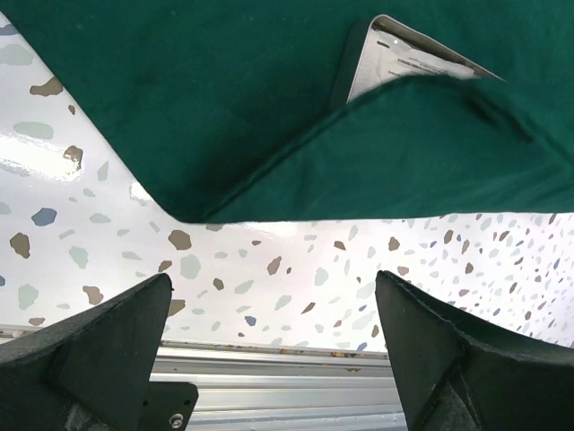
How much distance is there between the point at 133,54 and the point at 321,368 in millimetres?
375

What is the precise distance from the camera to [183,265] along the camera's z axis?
0.301m

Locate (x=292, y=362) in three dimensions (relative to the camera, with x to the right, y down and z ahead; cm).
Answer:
(0.0, 16.4, 39.8)

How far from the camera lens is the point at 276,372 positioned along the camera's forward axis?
39.2 centimetres

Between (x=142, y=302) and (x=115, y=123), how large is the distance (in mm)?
172

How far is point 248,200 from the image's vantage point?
29.4 cm

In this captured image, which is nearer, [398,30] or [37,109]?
[37,109]

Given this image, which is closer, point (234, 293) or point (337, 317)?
point (234, 293)

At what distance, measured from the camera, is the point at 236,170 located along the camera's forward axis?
288 millimetres

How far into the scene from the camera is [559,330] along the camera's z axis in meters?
0.669

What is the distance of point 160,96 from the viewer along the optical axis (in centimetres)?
24.7

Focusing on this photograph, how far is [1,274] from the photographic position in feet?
0.809

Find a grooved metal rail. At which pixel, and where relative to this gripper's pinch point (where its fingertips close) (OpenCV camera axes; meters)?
(287, 395), offset (0.002, 0.185, 0.263)

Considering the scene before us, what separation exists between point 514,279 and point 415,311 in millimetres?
533

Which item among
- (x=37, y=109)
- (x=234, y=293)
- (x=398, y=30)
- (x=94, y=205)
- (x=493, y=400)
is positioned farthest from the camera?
(x=234, y=293)

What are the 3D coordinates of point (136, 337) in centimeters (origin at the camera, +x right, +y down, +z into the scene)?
(-5.0, 3.8, 11.2)

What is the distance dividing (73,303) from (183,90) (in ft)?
0.615

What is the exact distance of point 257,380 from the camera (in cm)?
38.2
